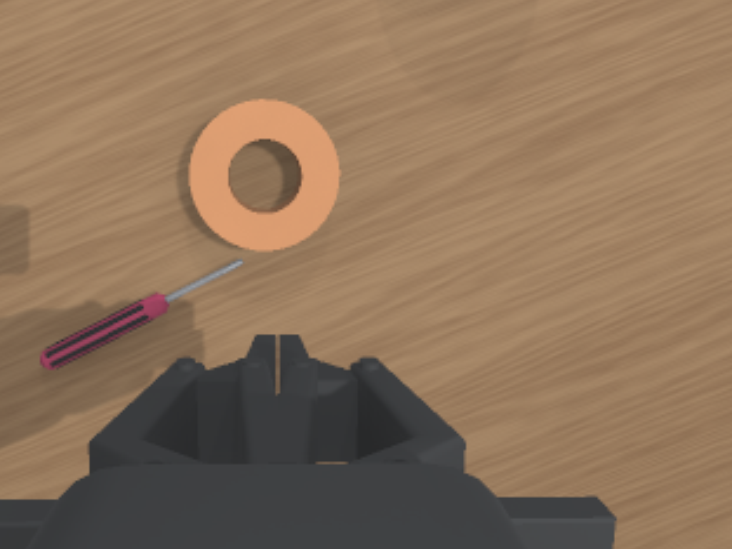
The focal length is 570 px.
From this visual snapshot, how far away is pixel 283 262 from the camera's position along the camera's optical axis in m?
0.27

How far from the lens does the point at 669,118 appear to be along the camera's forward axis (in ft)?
0.96

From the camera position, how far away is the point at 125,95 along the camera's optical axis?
0.23 meters

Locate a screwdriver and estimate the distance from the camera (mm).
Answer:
[118,323], 247 mm

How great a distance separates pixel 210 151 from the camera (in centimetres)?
23.1

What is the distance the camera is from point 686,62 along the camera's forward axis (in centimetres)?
28.7

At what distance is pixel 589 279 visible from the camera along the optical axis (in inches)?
11.90

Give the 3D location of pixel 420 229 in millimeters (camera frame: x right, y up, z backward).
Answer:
(24, 22, -278)

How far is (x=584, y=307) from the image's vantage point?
1.001 feet

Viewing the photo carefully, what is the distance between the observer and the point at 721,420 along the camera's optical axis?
33.7 centimetres
